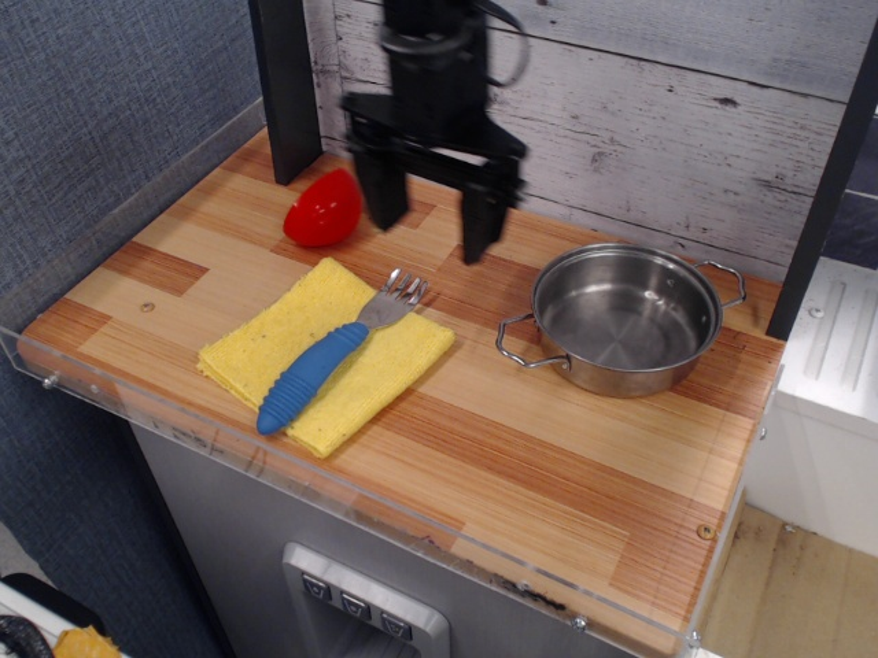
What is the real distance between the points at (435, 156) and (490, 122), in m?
0.032
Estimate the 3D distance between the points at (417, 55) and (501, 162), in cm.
6.6
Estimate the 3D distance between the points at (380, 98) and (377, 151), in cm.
2.6
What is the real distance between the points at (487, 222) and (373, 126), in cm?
7.6
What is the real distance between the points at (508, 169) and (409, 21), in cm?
7.8
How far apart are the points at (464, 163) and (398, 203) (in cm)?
6.2
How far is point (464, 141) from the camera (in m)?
0.380
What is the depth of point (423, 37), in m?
0.349
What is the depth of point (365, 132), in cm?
41.1
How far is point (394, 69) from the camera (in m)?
0.367
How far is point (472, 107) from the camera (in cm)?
39.4
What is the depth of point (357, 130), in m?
0.413
